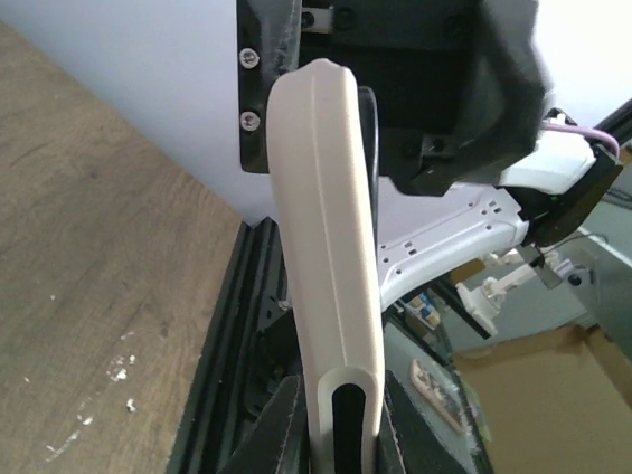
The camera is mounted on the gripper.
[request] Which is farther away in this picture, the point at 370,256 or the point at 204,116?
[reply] point at 204,116
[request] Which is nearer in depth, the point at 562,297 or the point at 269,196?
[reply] point at 269,196
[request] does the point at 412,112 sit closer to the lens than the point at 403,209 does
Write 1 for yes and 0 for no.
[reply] 1
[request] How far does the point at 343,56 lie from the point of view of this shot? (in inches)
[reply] 6.9
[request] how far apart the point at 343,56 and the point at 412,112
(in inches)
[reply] 1.4
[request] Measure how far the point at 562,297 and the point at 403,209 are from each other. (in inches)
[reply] 121.9
